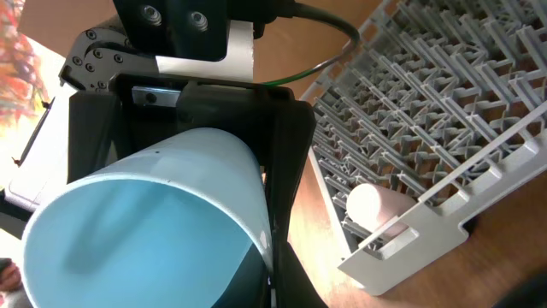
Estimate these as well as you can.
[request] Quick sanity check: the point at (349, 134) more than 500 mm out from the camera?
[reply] yes
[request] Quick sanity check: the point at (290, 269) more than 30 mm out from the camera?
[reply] yes
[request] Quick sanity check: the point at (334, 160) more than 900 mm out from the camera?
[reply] no
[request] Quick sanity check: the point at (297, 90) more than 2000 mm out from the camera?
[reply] no
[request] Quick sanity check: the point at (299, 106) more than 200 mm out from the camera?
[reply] no
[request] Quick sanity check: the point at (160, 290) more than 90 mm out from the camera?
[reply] yes
